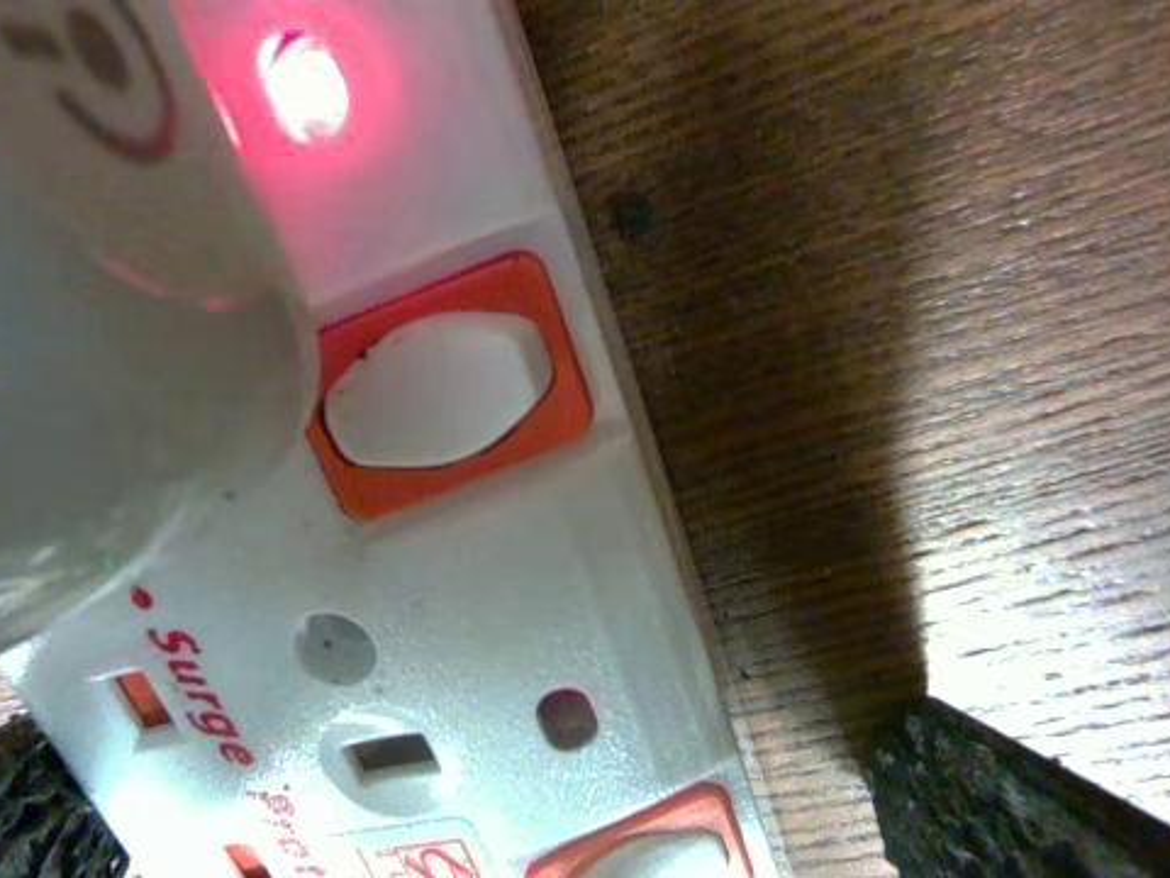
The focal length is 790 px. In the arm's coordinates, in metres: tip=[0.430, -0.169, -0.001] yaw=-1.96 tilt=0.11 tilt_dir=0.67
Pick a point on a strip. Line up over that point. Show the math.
Strip: pixel (469, 818)
Spot straight below the gripper: (510, 726)
Gap right in the image ≈ -0.001 m
Gap up in the image ≈ 0.006 m (measured in the arm's xy plane; from this camera angle, the point appears below the landing spot)
Image right, in the arm's axes = (cos(yaw), sin(yaw)) = (cos(-1.96), sin(-1.96)) = (-0.379, -0.925)
Image up, in the arm's axes = (-sin(yaw), cos(yaw)) = (0.925, -0.379)
Move = gap right × image right + gap up × image up = -0.001 × (-0.379, -0.925) + 0.006 × (0.925, -0.379) = (0.006, -0.001) m
Target = tip + move = (0.430, -0.169) + (0.006, -0.001) = (0.436, -0.170) m
Length of the move = √(0.006² + (-0.001)²) = 0.006 m
Lined up before the move (within 0.02 m)? 0.006 < 0.02, so yes
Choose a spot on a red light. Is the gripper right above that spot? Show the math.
Red light: pixel (301, 71)
Spot straight below the gripper: (510, 726)
Gap right in the image ≈ -0.013 m
Gap up in the image ≈ 0.070 m
Image right, in the arm's axes = (cos(yaw), sin(yaw)) = (cos(-1.96), sin(-1.96)) = (-0.379, -0.925)
Image up, in the arm's axes = (-sin(yaw), cos(yaw)) = (0.925, -0.379)
Move = gap right × image right + gap up × image up = -0.013 × (-0.379, -0.925) + 0.070 × (0.925, -0.379) = (0.070, -0.015) m
Target = tip + move = (0.430, -0.169) + (0.070, -0.015) = (0.500, -0.184) m
Length of the move = √(0.070² + (-0.015)²) = 0.072 m
Lined up (within 0.02 m)? 0.072 ≥ 0.02, so no
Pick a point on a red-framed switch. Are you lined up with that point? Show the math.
Red-framed switch: pixel (447, 389)
Spot straight below the gripper: (510, 726)
Gap right in the image ≈ -0.003 m
Gap up in the image ≈ 0.049 m
Image right, in the arm's axes = (cos(yaw), sin(yaw)) = (cos(-1.96), sin(-1.96)) = (-0.379, -0.925)
Image up, in the arm's axes = (-sin(yaw), cos(yaw)) = (0.925, -0.379)
Move = gap right × image right + gap up × image up = -0.003 × (-0.379, -0.925) + 0.049 × (0.925, -0.379) = (0.046, -0.016) m
Target = tip + move = (0.430, -0.169) + (0.046, -0.016) = (0.476, -0.185) m
Length of the move = √(0.046² + (-0.016)²) = 0.049 m
Lined up (within 0.02 m)? 0.049 ≥ 0.02, so no
